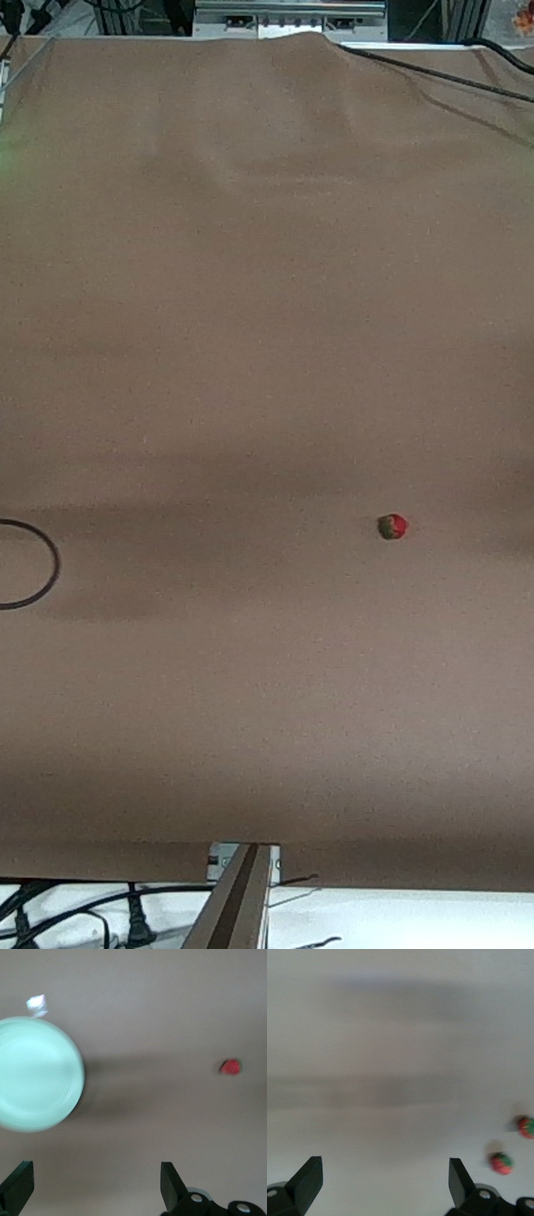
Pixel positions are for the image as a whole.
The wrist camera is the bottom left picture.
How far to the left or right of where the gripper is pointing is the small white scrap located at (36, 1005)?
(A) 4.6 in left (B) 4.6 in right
A
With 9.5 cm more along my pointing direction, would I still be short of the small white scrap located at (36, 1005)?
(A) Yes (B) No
A
